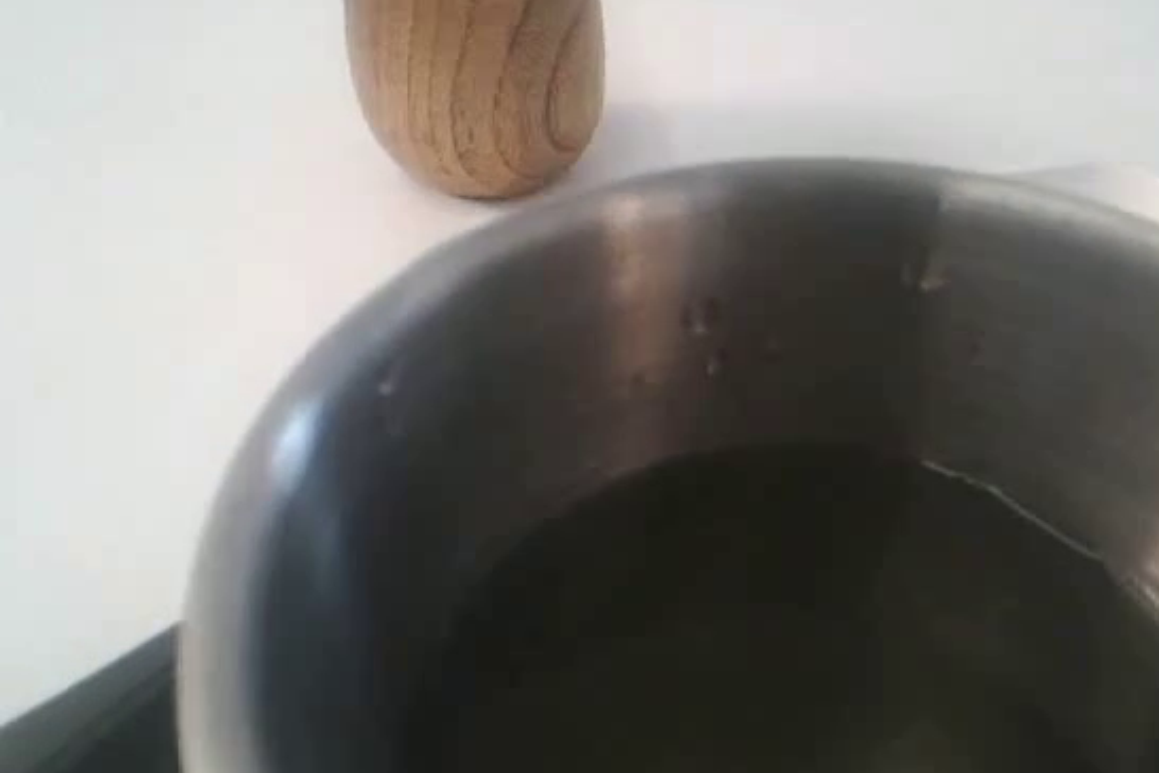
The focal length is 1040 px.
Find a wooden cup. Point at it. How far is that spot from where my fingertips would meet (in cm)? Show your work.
Where the fingertips would meet: pixel (692, 665), depth ≈ 12.0 cm
Wooden cup: pixel (474, 24), depth ≈ 28.3 cm
Ahead = object depth − fingertip depth = 28.3 − 12.0 = 16.3 cm
Right of the fingertips ≈ -5.6 cm
Down from the fingertips ≈ -12.9 cm
Distance = √(ahead² + right² + down²) = √(16.3² + (-5.6)² + (-12.9)²) = 21.5 cm
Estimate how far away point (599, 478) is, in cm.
11.7
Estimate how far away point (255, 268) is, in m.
0.313
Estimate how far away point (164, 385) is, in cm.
27.0
